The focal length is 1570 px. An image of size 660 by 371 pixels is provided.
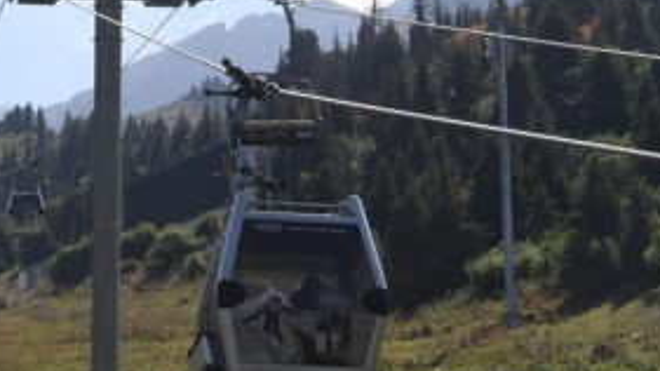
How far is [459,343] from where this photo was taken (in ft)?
195

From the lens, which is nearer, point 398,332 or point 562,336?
point 562,336

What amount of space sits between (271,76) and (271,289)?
259 cm

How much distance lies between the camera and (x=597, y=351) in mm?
49669

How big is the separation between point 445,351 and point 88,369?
13.3 m

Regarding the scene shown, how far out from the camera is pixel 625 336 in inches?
2227

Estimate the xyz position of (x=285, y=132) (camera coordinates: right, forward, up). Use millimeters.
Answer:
(-536, 18820, 634)

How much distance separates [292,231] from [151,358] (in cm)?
4016

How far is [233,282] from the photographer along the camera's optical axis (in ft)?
54.9

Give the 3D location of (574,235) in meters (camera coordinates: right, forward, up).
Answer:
(11.72, 76.57, -2.43)

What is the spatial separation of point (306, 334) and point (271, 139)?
2.70 m

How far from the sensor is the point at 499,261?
8004 centimetres

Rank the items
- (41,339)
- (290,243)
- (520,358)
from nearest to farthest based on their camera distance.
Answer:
(290,243), (520,358), (41,339)

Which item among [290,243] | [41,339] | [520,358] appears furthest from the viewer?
[41,339]

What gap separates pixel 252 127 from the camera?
1839 centimetres

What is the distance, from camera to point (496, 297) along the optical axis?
7896 centimetres

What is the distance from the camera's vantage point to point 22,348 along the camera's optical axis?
6496 cm

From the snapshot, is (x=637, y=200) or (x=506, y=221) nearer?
(x=506, y=221)

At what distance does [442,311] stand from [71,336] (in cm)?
1872

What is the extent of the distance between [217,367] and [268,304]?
923 millimetres

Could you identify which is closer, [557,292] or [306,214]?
[306,214]

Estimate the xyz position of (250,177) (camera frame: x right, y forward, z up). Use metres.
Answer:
(-0.95, 18.59, 0.10)

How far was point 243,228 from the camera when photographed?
659 inches
